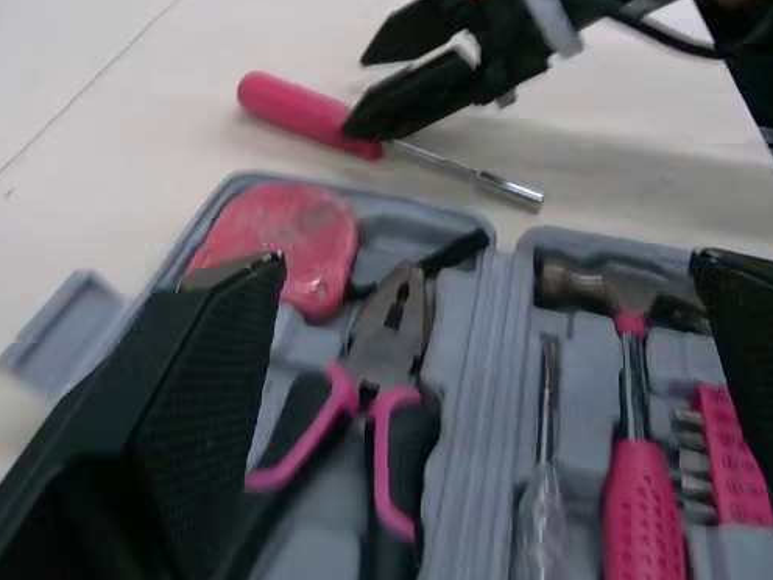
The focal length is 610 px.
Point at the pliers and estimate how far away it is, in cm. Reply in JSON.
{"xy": [376, 381], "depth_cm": 19.9}
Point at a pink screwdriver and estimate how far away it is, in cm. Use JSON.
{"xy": [273, 100], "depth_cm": 32.3}
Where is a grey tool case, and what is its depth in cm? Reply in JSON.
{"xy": [483, 357], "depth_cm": 20.8}
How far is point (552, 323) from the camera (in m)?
0.221
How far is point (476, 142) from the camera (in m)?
0.322
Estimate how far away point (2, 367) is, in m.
0.186
